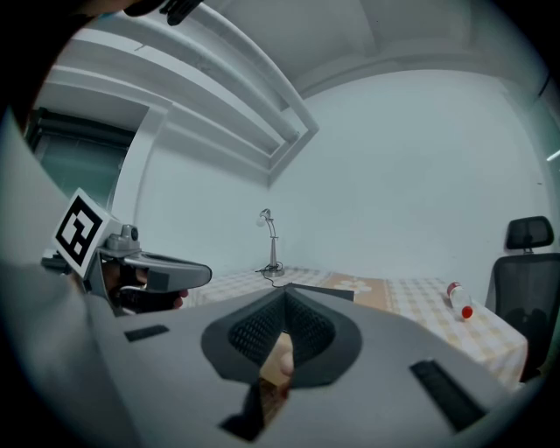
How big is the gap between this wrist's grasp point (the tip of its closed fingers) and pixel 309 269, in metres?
0.828

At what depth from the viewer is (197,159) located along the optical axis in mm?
704

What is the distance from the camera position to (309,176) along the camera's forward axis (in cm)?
96.9

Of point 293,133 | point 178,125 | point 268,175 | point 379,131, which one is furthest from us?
point 268,175

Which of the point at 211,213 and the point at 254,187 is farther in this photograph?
the point at 254,187

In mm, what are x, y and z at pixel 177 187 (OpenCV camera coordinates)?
(-601, -200, 608)

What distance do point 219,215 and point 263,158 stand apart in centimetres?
73.2

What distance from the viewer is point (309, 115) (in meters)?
0.823

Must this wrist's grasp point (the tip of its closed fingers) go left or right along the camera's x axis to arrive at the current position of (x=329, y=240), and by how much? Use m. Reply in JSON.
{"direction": "right", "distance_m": 0.306}

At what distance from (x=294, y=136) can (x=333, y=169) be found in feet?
1.688

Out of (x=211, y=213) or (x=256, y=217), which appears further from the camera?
(x=256, y=217)

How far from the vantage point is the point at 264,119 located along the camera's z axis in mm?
853

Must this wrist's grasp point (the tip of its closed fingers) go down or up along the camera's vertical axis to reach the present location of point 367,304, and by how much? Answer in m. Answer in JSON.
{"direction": "down", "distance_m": 0.240}

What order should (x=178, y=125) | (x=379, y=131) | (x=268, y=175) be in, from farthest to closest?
(x=268, y=175) > (x=379, y=131) > (x=178, y=125)

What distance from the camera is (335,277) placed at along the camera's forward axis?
28.35 inches

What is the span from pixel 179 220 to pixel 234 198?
0.405 m

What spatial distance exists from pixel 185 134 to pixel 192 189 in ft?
1.242

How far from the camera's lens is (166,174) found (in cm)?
55.8

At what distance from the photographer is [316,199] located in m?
0.918

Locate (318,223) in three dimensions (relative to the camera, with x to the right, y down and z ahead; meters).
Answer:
(0.236, 0.003, 0.897)

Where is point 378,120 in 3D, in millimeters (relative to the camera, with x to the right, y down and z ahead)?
(669, -730, 669)

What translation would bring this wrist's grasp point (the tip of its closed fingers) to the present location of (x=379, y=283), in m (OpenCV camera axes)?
(0.492, 0.257, 0.444)

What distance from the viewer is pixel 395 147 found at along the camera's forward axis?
61.2cm

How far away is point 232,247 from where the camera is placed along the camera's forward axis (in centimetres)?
87.5

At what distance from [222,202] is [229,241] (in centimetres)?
27.4

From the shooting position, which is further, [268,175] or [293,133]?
[268,175]

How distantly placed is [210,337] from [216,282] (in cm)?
72.6
